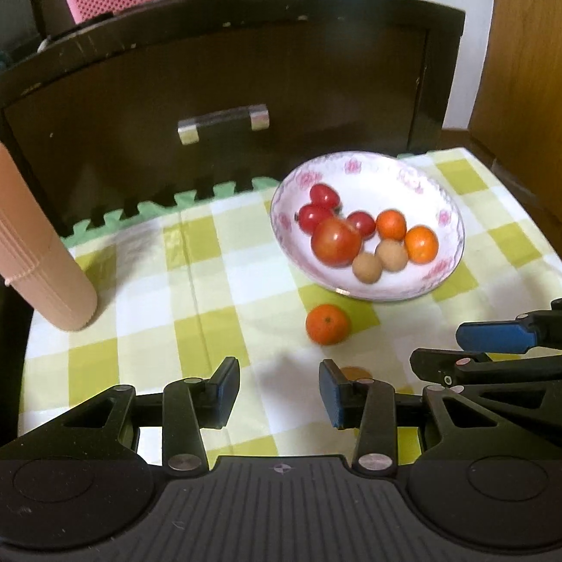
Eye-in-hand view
Operator: Tell me the distance between the camera and the plate. (in cm) Number only.
Robot: 33.5
Operator: Looking at the red tomato located at (336,241), how wide is it? (in cm) Number only.
Robot: 4.0
